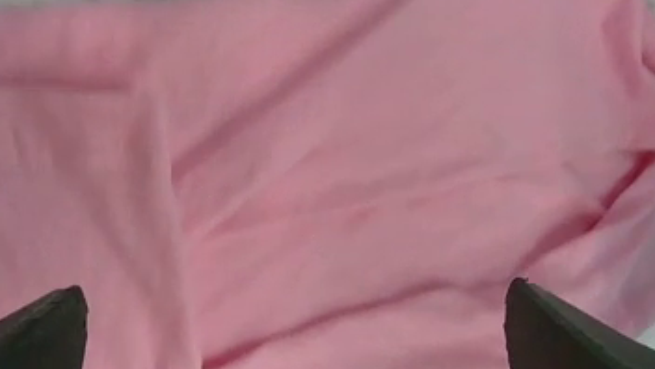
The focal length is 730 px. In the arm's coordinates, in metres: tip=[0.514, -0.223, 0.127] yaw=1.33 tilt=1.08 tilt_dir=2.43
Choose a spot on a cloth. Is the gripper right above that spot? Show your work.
Cloth: at (296, 191)
Where the gripper would land: (79, 278)
Offset right in the image ~ 0.088 m
Offset up in the image ~ 0.030 m
Image right, in the arm's axes = (cos(yaw), sin(yaw)) = (cos(1.33), sin(1.33)) = (0.238, 0.971)
Image up, in the arm's axes = (-sin(yaw), cos(yaw)) = (-0.971, 0.238)
Move = offset right * image right + offset up * image up = 0.088 * (0.238, 0.971) + 0.030 * (-0.971, 0.238) = (-0.008, 0.093) m
Goal = tip + move = (0.514, -0.223) + (-0.008, 0.093) = (0.506, -0.130) m
Length of the move = sqrt((-0.008)**2 + 0.093**2) = 0.093 m
Lined up (within 0.02 m)? 0.093 >= 0.02, so no
